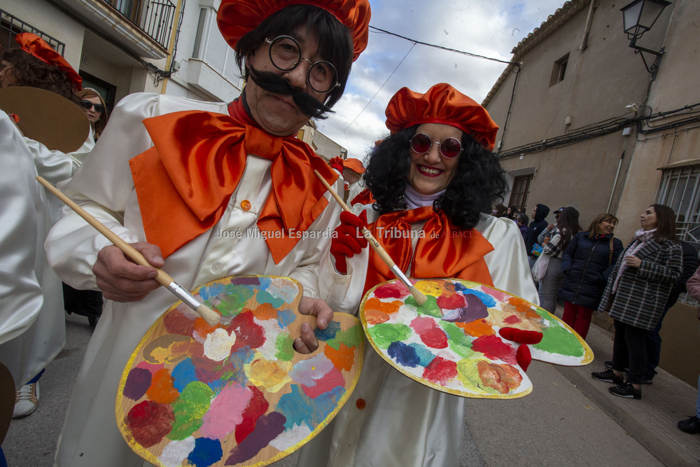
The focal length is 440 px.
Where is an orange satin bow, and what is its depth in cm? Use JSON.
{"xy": [217, 173], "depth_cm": 78.5}
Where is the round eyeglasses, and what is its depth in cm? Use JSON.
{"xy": [293, 57], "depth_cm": 81.9}
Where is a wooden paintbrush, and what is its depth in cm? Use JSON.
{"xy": [138, 258], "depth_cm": 62.8}
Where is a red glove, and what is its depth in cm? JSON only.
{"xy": [348, 239], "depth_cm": 87.3}
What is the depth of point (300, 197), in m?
0.848
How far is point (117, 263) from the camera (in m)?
0.630
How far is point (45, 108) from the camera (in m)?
1.094
